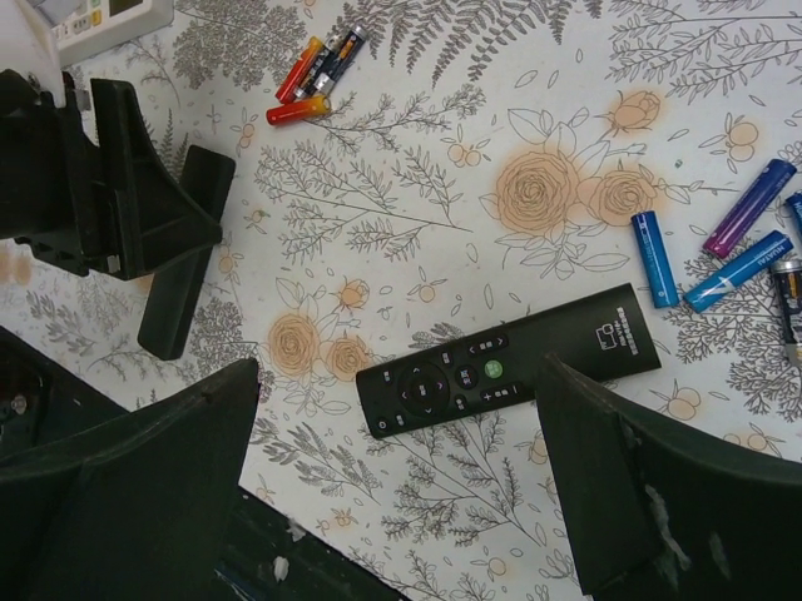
forward distance from the fingertips along the gripper's axis to the white remote (centimeters) = 31.2
gripper tip distance to the purple-blue battery near column 644, row 222 (centimeters) = 13.9
lateral correction for the white remote (centimeters) = left: 22.4
